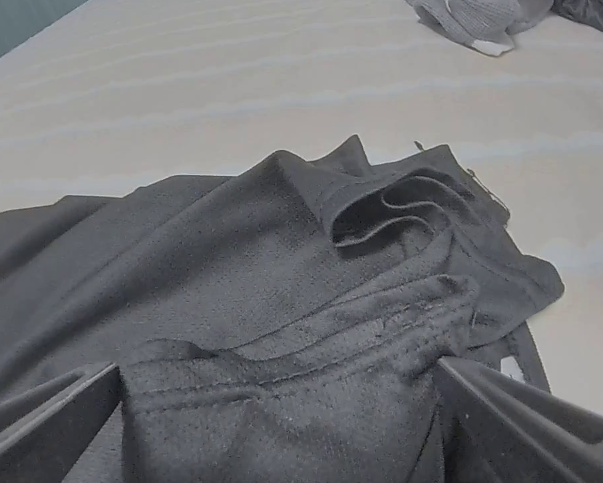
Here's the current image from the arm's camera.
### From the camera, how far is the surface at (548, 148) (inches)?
Around 7.0 inches.

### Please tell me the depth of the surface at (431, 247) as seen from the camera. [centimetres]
Around 13.1 centimetres.

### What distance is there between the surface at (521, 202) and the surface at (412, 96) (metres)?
Around 0.109 metres.

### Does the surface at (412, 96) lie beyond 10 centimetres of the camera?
Yes.

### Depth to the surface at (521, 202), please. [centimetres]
Around 15.8 centimetres.

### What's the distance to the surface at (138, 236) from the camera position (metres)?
Around 0.138 metres.

